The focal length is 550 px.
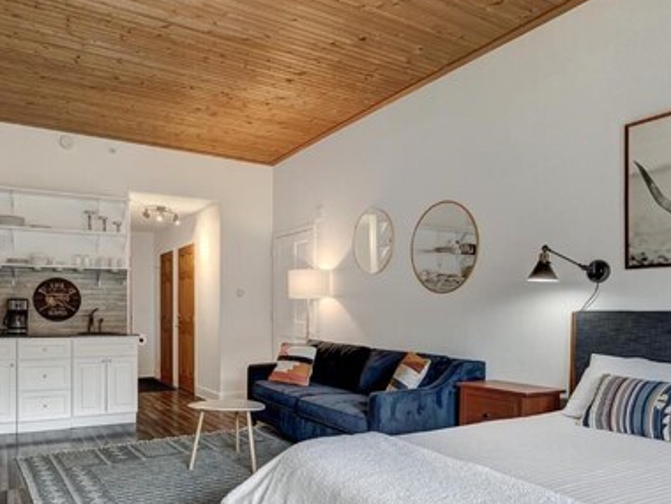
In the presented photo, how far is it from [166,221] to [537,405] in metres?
4.86

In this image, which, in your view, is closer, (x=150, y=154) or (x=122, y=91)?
(x=122, y=91)

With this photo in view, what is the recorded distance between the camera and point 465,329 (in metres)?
4.01

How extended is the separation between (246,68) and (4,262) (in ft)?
9.84

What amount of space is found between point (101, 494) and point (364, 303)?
2.82m

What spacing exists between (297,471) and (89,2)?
297cm

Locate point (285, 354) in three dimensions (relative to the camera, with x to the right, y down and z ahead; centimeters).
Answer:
(-49, 98, 511)

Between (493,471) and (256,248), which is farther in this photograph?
(256,248)

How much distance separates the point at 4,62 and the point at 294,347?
3295 millimetres

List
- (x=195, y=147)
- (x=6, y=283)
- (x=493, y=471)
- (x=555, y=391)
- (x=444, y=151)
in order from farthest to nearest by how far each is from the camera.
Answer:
(x=195, y=147), (x=6, y=283), (x=444, y=151), (x=555, y=391), (x=493, y=471)

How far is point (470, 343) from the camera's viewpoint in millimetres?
3954

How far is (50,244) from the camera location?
213 inches

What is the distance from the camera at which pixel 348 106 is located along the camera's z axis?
517 cm

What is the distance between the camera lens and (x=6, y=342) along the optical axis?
458 centimetres

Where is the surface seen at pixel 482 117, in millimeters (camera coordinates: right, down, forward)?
(1046, -949, 4060)

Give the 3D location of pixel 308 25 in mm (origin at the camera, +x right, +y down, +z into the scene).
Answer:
(-187, -1457, 3663)

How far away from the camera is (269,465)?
204 centimetres

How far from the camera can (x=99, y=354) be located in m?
5.03

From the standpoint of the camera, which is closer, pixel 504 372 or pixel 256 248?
pixel 504 372

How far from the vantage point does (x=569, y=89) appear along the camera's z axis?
349cm

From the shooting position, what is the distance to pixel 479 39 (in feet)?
12.9

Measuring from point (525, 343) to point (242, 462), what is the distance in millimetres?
2114

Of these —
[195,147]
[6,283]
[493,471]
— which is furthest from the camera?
[195,147]
